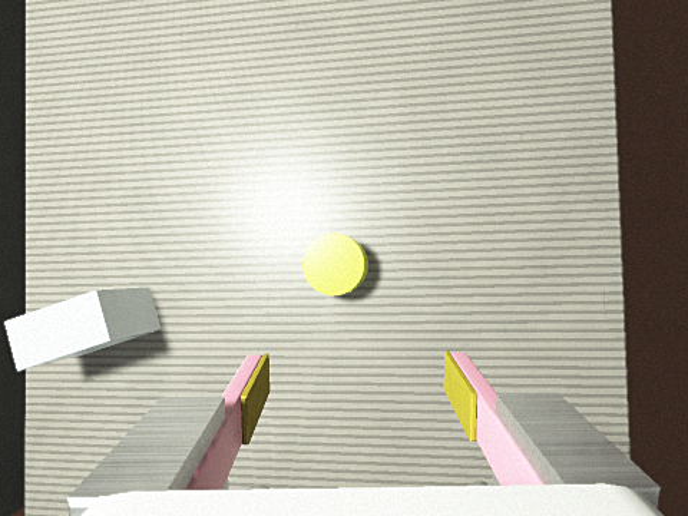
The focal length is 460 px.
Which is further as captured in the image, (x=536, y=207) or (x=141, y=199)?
(x=141, y=199)

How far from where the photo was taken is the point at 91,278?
0.497 m

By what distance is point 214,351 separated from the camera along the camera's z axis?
47.2cm

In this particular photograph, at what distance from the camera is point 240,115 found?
47.5cm

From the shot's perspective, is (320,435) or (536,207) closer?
(536,207)

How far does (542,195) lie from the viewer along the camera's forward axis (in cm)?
42.3

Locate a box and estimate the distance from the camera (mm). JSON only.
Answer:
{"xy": [82, 326], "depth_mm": 406}

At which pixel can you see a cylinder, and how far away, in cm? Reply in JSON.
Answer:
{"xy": [334, 264], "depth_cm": 42.1}

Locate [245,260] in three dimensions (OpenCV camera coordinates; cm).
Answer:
(-10.0, 0.2, 46.9)

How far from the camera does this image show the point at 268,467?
0.459 metres

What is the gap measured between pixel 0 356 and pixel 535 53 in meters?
0.779

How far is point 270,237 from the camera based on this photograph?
46.6 cm

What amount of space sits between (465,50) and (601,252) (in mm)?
231

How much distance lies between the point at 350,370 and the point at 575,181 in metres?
0.279

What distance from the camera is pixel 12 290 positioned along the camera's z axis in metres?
0.679

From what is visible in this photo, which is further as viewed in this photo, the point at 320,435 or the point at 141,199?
the point at 141,199

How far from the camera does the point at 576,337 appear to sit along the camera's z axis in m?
0.415

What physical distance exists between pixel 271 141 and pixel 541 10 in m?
0.288

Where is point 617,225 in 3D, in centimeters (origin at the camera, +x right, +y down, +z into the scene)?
(25.1, -2.9, 41.2)
